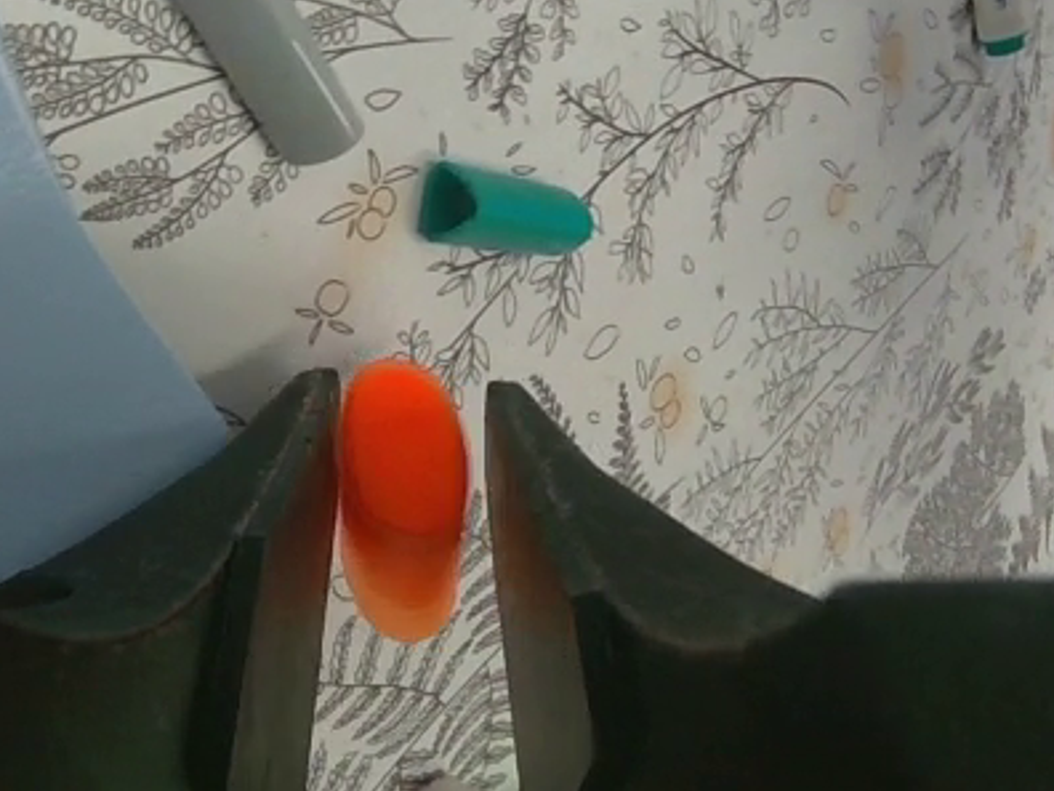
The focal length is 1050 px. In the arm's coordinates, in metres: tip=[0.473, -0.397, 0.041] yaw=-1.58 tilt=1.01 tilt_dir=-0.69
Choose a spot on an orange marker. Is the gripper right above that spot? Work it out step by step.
Orange marker: pixel (400, 430)
Spot straight below the gripper: (340, 379)
Gap right in the picture ≈ -0.012 m (measured in the arm's xy plane; from this camera angle, the point appears right of the landing spot)
Gap up in the picture ≈ 0.000 m
Picture right, in the arm's axes = (cos(yaw), sin(yaw)) = (cos(-1.58), sin(-1.58)) = (-0.009, -1.000)
Picture up, in the arm's axes = (-sin(yaw), cos(yaw)) = (1.000, -0.009)
Move = gap right * picture right + gap up * picture up = -0.012 * (-0.009, -1.000) + 0.000 * (1.000, -0.009) = (0.000, 0.012) m
Goal = tip + move = (0.473, -0.397) + (0.000, 0.012) = (0.473, -0.385) m
Length of the move = sqrt(0.000^2 + 0.012^2) = 0.012 m
Lined up (within 0.02 m)? 0.012 < 0.02, so yes
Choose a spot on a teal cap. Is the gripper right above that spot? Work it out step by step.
Teal cap: pixel (477, 209)
Spot straight below the gripper: (340, 379)
Gap right in the picture ≈ 0.017 m
Gap up in the picture ≈ 0.026 m
Picture right, in the arm's axes = (cos(yaw), sin(yaw)) = (cos(-1.58), sin(-1.58)) = (-0.009, -1.000)
Picture up, in the arm's axes = (-sin(yaw), cos(yaw)) = (1.000, -0.009)
Move = gap right * picture right + gap up * picture up = 0.017 * (-0.009, -1.000) + 0.026 * (1.000, -0.009) = (0.026, -0.017) m
Goal = tip + move = (0.473, -0.397) + (0.026, -0.017) = (0.499, -0.414) m
Length of the move = sqrt(0.026^2 + (-0.017)^2) = 0.031 m
Lined up (within 0.02 m)? 0.031 >= 0.02, so no
